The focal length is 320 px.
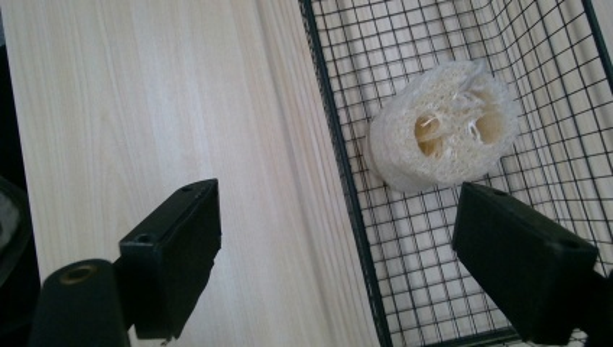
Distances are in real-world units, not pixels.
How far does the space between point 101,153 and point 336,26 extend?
21.2 centimetres

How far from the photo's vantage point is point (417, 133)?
164 millimetres

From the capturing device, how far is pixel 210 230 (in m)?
0.090

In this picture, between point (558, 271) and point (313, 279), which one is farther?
point (313, 279)

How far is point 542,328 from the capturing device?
66mm

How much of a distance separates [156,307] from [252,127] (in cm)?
19.2

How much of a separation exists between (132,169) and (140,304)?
0.210 meters

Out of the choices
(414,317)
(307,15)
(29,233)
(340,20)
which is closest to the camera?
(307,15)

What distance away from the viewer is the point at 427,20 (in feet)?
0.813

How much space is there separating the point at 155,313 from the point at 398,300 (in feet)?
0.664

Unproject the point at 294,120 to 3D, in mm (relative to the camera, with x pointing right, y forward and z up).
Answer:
(-9, 245, 41)

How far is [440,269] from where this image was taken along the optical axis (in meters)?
0.231

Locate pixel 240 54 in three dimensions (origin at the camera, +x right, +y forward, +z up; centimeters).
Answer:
(-5.2, 25.2, 9.6)

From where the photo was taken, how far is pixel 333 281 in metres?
0.233

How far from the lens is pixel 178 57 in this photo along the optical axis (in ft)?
0.832

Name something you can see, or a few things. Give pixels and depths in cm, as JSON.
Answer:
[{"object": "basket wall", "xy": [347, 180], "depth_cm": 15.9}, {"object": "loofah", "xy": [443, 133], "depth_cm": 16.1}]

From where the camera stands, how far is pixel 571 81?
9.37 inches

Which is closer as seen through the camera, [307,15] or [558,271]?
[558,271]
